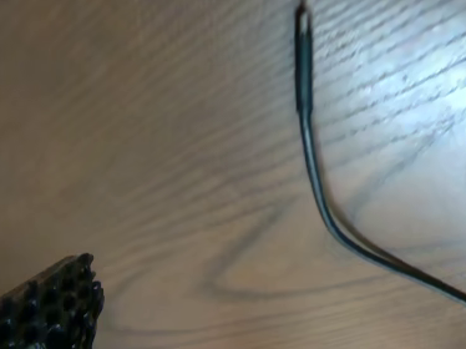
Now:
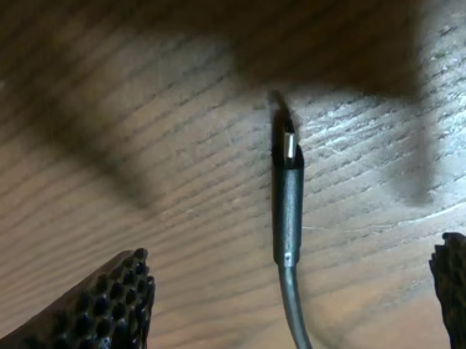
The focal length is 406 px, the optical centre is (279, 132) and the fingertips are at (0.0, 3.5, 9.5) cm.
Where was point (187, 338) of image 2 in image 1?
[236, 212]
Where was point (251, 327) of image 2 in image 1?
[284, 200]
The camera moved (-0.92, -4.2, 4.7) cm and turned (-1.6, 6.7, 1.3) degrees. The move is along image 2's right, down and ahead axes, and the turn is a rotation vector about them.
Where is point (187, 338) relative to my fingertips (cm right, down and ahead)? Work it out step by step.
Match in image 1: (236, 212)
Lens distortion: small
With the camera's turn undone = (236, 212) rotated by (1.6, -6.7, -1.3) degrees = (189, 203)
Shift in y = 203 − 338 = -135 px
Pixels from centre = 203 − 132 = 71 px
Depth = (focal length × move down − pixels from centre × move ahead) ÷ shift = (406 × (-4.2) − 71 × 4.7) ÷ (-135) = (-1705.2 − 333.7) ÷ (-135) = -2038.9 ÷ (-135) = 15.1 cm
Right of the camera = (x − centre x) × depth ÷ focal length = (187 − 279) × 15.1 ÷ 406 = -3.4 cm
Down from the camera = (y − centre y) × depth ÷ focal length = (338 − 132) × 15.1 ÷ 406 = 7.7 cm
Offset = (right, down, depth) − fingertips = (-3.4, 7.7, 15.1) − (0.0, 3.5, 9.5) = (-3.4, 4.2, 5.6) cm
If I closed now, would that point be between the fingertips? no
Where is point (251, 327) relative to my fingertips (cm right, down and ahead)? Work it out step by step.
Match in image 1: (284, 200)
Lens distortion: small
With the camera's turn undone = (284, 200) rotated by (1.6, -6.7, -1.3) degrees = (238, 189)
Shift in y = 189 − 327 = -138 px
Pixels from centre = 189 − 132 = 57 px
Depth = (focal length × move down − pixels from centre × move ahead) ÷ shift = (406 × (-4.2) − 57 × 4.7) ÷ (-138) = (-1705.2 − 267.9) ÷ (-138) = -1973.1 ÷ (-138) = 14.3 cm
Right of the camera = (x − centre x) × depth ÷ focal length = (251 − 279) × 14.3 ÷ 406 = -1.0 cm
Down from the camera = (y − centre y) × depth ÷ focal length = (327 − 132) × 14.3 ÷ 406 = 6.9 cm
Offset = (right, down, depth) − fingertips = (-1.0, 6.9, 14.3) − (0.0, 3.5, 9.5) = (-1.0, 3.4, 4.8) cm
If I closed now, would that point be between the fingertips? no
